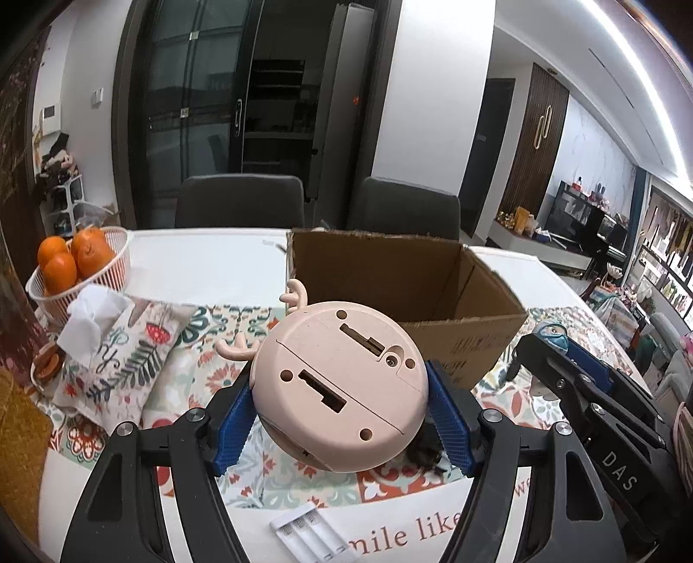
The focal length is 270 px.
camera proximity the surface at (453, 77) vs the surface at (212, 250) - the surface at (212, 250)
camera proximity the surface at (345, 491) vs the surface at (333, 365) - the surface at (333, 365)
camera proximity the surface at (184, 134) vs the surface at (329, 409) - the surface at (329, 409)
estimated depth of the surface at (339, 501) - 19.7 cm
